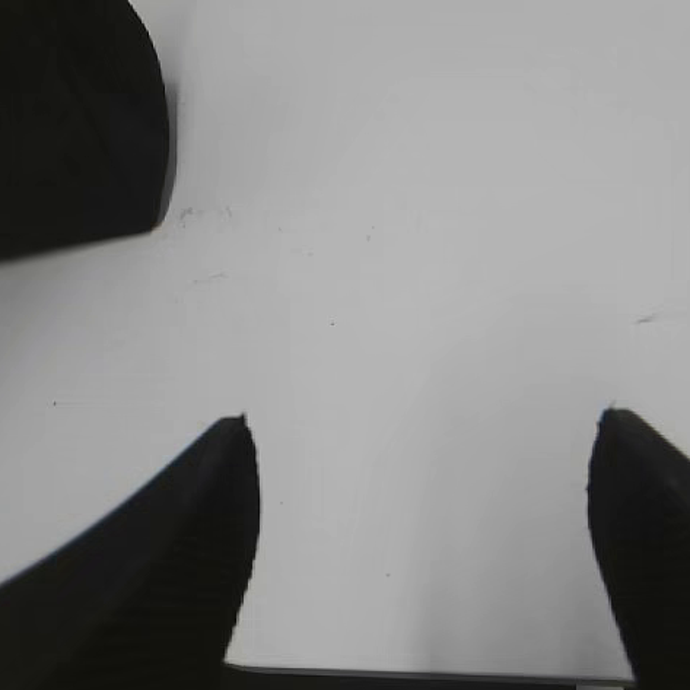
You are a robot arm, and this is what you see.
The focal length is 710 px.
Q: wrist view, how much up or down to line the jaws with the black bag located at 51,123?
A: You need 11 millimeters up.
Q: Does the black bag located at 51,123 lie left or right of the jaws?
A: Left, as far as I can tell.
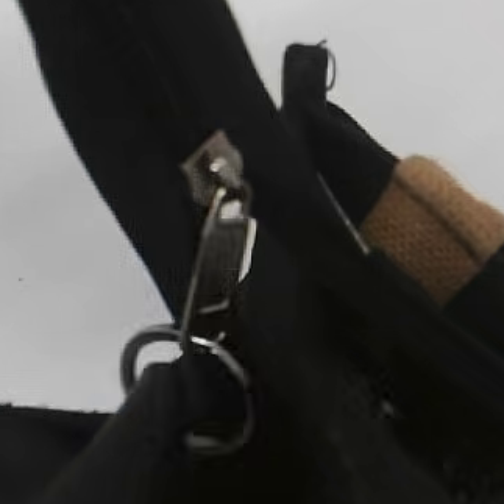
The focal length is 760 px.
Q: wrist view, how much up or down to line the jaws with the black zip track located at 120,61?
A: You need 58 millimeters up.
Q: Does the black zip track located at 120,61 lie left or right of the jaws?
A: Left, as far as I can tell.
